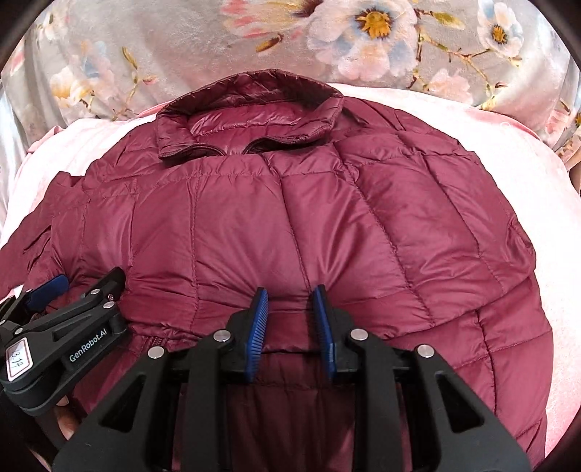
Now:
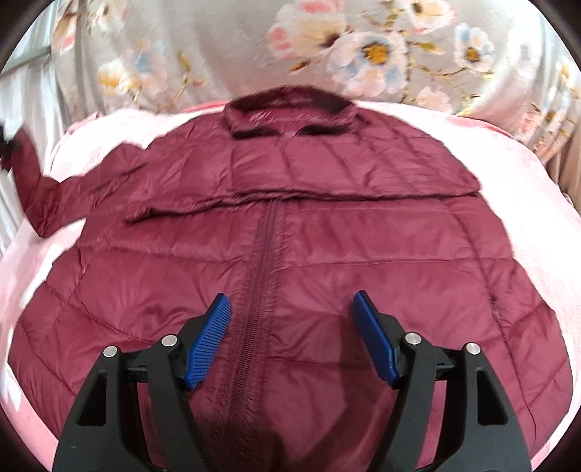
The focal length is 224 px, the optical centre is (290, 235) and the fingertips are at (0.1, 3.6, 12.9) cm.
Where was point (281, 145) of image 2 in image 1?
[199, 189]
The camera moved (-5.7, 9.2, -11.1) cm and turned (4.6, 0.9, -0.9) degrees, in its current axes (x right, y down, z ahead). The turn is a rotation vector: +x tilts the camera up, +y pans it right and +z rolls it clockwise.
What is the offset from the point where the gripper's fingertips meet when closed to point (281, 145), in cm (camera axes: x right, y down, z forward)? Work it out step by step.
In image 1: (199, 189)
Lens distortion: small
Corrected for the turn = (199, 189) rotated by (-4.6, -0.9, 0.9) degrees = (197, 206)
Disparity in x = 197 - 281 = -84 px
Pixels from centre = 197 - 290 = -93 px
Depth = (focal length · move right - pixels from centre · move ahead) / disparity = (224 · (-5.7) - (-93) · (-11.1)) / (-84) = (-1276.8 - 1032.3) / (-84) = -2309.1 / (-84) = 27.5 cm
Right of the camera ≈ -1.2 cm
Down from the camera ≈ -11.7 cm
From the fingertips = (right, down, depth) - fingertips = (-1.2, -11.7, 27.5) - (0.1, 3.6, 12.9) = (-1.3, -15.3, 14.6) cm
Would closing now pinch that exact spot? no
